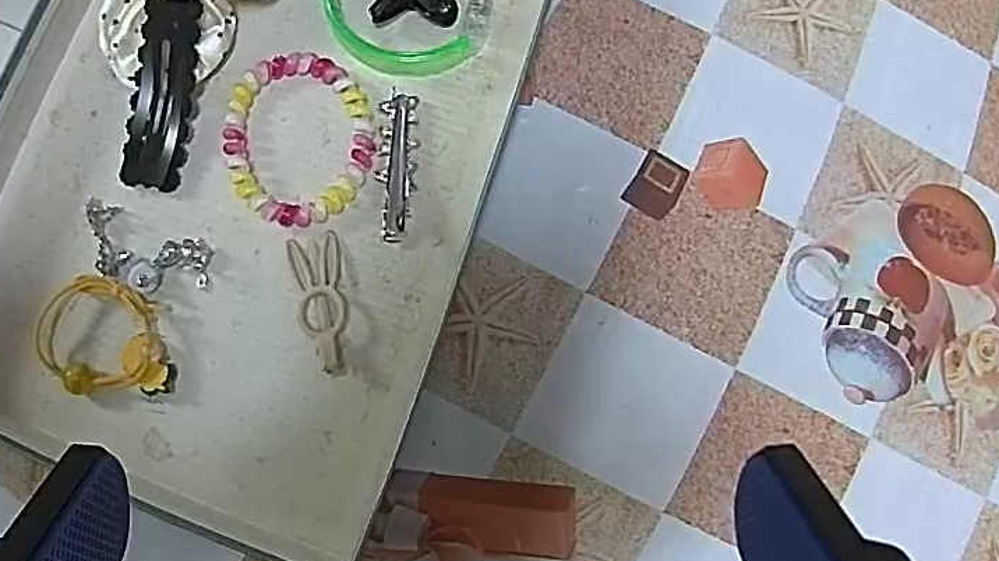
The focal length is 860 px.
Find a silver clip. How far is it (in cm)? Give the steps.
Location: (399, 116)
Edge pixels: (393, 242), (399, 94)
Size in pixels = sqrt((399 - 393)**2 + (242 - 94)**2) = 148 px
Real size ~ 6.0 cm
Depth = focal length * real size / size in pixels = 860 * 6.0 / 148 = 34.9 cm
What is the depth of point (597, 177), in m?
0.345
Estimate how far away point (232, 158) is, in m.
0.342
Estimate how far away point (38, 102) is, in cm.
36.3
